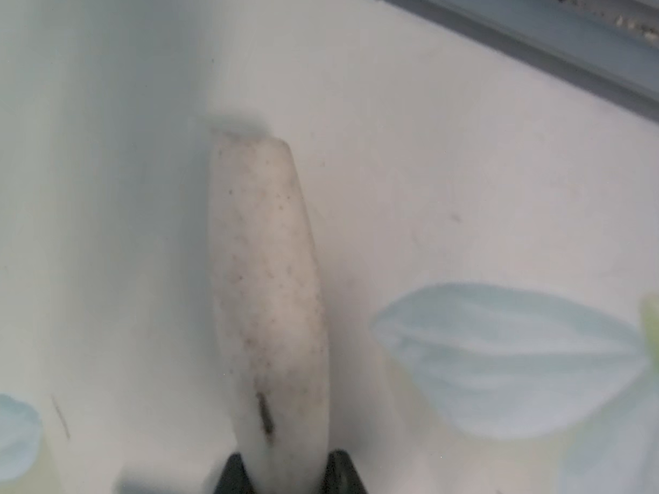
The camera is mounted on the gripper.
- estimated 3D distance, point column 596, row 176 to point column 145, row 132: 12.6 cm.
- point column 145, row 132 z-depth: 11.4 cm.
- point column 40, row 85 farther than point column 629, row 443 by: 2.8 cm.
- 3D distance between point column 629, row 443 and point column 206, row 425: 10.8 cm.
- viewer distance to point column 589, row 223: 9.6 cm.
